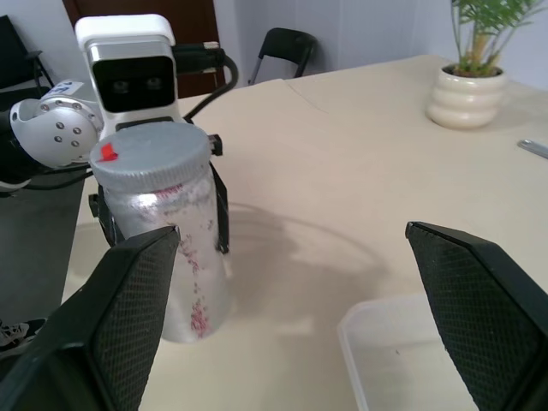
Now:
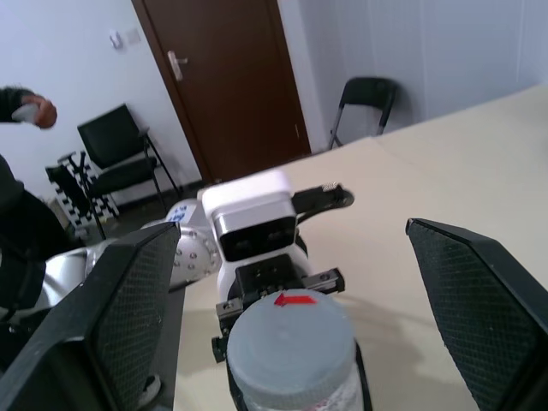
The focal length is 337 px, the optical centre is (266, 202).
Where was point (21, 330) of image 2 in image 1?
out of view
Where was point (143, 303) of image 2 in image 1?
on the gripper
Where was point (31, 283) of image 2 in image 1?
out of view
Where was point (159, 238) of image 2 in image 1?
on the gripper
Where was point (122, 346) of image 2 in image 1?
on the gripper
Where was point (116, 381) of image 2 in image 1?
on the gripper
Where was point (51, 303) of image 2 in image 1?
out of view
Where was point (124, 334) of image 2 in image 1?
on the gripper
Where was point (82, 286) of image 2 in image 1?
on the gripper
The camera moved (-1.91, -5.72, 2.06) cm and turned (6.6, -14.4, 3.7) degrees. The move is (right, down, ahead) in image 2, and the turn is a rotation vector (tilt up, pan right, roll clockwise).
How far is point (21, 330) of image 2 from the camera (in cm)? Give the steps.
Match in image 1: out of view, so can't triangulate
Estimated depth ≈ 27.6 cm
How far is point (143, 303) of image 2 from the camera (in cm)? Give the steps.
Match in image 1: it moves with the camera, so can't triangulate
Estimated depth ≈ 7.3 cm
